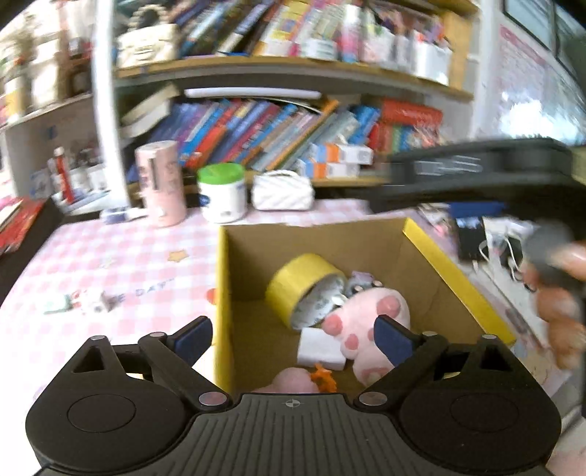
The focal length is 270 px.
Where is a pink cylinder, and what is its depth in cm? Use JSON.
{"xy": [161, 183], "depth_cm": 45.4}
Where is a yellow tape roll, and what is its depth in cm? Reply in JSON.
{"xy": [304, 286], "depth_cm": 28.1}
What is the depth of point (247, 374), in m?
0.267
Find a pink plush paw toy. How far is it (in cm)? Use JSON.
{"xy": [366, 319], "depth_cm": 23.8}
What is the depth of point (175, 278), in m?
0.387
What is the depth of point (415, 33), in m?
0.444
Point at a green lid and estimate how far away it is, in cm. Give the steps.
Pixel: (221, 174)
Opposite edges: (197, 175), (244, 172)
Size in pixels = sqrt((244 - 197)^2 + (175 - 172)^2) = 47 px
Physical size: about 8.9 cm
Depth = focal length * physical size / size in pixels = 270 * 8.9 / 47 = 51.1 cm
